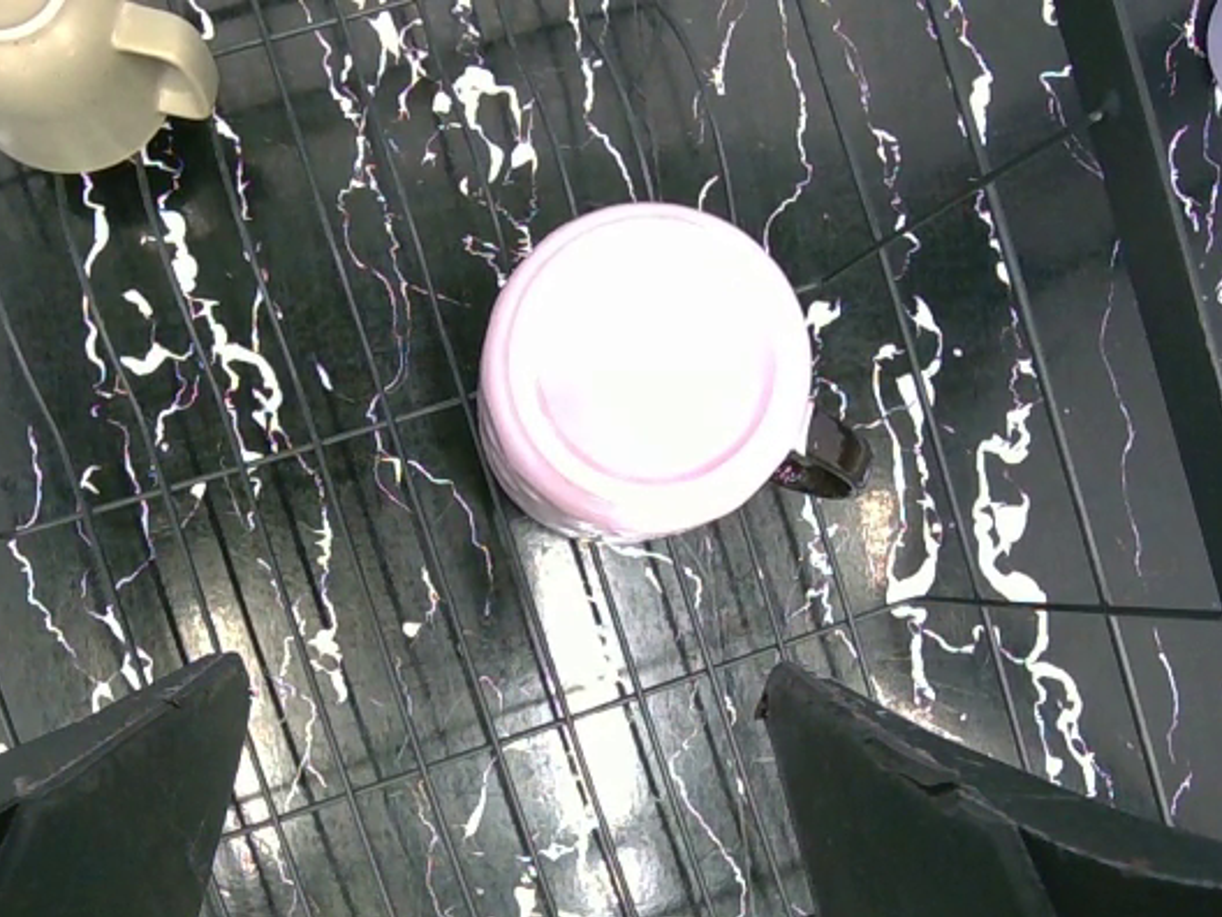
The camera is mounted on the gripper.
[request] Does the mug at [644, 394] stretch wider than 1.7 inches?
A. No
B. Yes
[reply] B. Yes
